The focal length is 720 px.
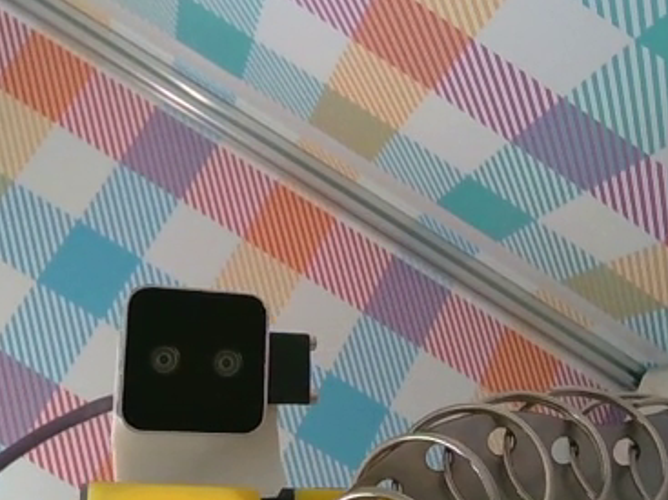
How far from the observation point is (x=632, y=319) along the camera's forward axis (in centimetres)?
85.3

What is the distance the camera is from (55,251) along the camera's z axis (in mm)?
815

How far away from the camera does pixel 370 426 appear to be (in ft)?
2.807

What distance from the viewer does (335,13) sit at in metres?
0.652

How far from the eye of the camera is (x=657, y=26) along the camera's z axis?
509 millimetres

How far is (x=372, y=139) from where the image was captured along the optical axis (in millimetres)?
799

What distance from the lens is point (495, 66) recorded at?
2.012 ft

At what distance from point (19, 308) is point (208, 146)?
0.300m

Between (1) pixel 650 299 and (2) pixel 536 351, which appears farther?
(2) pixel 536 351

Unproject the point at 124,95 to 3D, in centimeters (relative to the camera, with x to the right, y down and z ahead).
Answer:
(-25.8, -18.9, 88.5)

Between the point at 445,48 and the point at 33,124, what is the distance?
19.78 inches

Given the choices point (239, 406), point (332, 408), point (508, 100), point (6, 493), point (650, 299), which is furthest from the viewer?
point (332, 408)

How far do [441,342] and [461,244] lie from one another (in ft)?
0.411

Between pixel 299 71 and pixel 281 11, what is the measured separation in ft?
0.262

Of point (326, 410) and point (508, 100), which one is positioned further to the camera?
point (326, 410)

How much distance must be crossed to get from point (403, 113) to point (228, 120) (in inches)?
9.88

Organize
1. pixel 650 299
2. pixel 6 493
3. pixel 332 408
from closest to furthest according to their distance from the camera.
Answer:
pixel 6 493 < pixel 650 299 < pixel 332 408

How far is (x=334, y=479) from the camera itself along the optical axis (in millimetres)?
827

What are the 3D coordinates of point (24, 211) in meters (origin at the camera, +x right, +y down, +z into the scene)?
(-0.361, -0.045, 0.817)

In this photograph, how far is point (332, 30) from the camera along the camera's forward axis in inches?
26.56

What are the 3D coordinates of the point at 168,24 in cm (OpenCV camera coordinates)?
(-18.4, -24.8, 80.3)

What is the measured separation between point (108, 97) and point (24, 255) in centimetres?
22.1

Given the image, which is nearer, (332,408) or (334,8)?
(334,8)
